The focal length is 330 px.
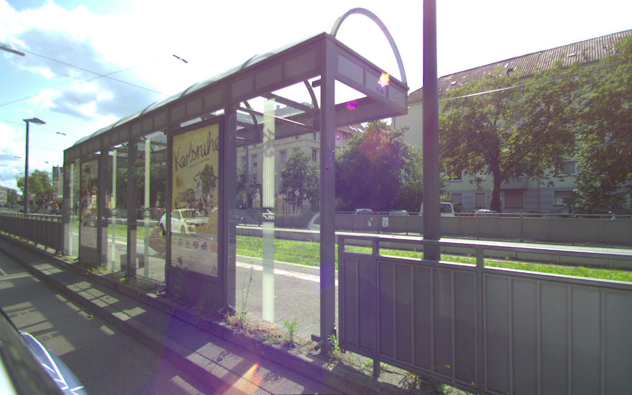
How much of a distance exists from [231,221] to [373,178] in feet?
81.1

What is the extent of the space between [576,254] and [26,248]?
15708 millimetres

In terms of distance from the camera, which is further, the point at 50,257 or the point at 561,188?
the point at 561,188

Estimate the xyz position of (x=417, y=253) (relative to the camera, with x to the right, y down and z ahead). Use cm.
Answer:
(328, 171, 1016)

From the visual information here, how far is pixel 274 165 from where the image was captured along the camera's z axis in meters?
3.08

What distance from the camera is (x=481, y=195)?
118 feet

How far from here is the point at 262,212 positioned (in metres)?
3.10

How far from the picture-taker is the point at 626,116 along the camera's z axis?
1746 cm

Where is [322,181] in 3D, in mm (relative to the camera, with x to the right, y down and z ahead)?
(89, -116, 2664)

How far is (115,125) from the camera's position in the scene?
18.7ft

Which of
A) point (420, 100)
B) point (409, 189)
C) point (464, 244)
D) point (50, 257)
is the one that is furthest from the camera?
point (409, 189)

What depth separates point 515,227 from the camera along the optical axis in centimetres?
1162

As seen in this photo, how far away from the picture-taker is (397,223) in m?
14.5

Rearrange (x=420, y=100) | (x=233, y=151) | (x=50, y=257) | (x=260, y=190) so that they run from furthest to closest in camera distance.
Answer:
(x=50, y=257) → (x=233, y=151) → (x=260, y=190) → (x=420, y=100)

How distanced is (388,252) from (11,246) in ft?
42.8

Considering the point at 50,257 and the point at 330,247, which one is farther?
the point at 330,247

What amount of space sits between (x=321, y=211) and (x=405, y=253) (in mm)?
7952

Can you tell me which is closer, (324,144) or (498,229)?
(324,144)

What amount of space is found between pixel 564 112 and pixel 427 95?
24.2 m

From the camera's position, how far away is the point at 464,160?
24.8m

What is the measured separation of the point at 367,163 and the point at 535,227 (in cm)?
1753

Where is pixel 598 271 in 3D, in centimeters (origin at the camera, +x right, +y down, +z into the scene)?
(628, 160, 718)

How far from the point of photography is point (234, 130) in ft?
12.0
